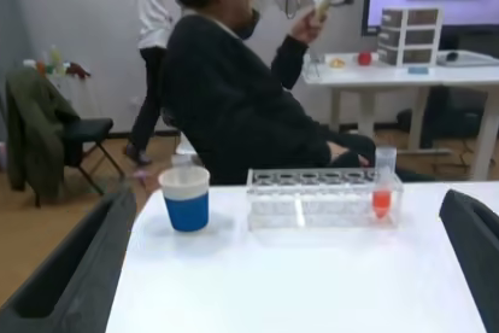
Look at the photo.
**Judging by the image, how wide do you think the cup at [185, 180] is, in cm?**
6.2 cm

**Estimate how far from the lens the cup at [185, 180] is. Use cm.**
60.1 cm

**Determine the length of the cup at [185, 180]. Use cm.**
9.8 cm

